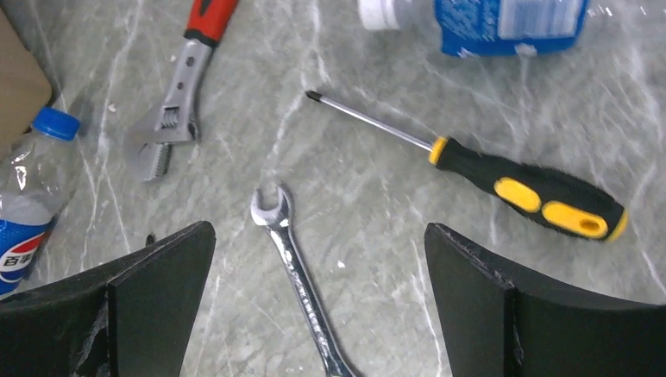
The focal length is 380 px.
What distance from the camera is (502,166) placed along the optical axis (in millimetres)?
205

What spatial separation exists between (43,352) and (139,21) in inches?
13.40

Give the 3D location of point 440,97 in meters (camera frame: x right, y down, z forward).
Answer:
(0.069, -0.058, 0.238)

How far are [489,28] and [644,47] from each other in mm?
93

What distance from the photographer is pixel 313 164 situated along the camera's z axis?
10.45 inches

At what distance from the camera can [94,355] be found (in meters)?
0.076

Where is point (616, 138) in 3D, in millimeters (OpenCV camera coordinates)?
(158, -28, 205)

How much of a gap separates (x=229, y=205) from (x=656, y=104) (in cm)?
27.6

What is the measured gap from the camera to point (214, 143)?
0.966ft

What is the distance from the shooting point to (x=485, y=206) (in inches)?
8.92

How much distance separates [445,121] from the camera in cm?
23.6

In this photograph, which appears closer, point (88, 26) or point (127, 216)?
point (127, 216)

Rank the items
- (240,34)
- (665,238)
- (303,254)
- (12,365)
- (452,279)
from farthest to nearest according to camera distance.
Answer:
1. (240,34)
2. (303,254)
3. (665,238)
4. (452,279)
5. (12,365)

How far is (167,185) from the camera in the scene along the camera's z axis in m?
0.309

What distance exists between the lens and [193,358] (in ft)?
0.963

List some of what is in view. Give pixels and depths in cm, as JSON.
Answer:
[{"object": "spanner", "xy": [306, 290], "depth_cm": 26.0}]

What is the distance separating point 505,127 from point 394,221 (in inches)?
3.51

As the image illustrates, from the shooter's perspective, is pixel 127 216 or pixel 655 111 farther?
pixel 127 216
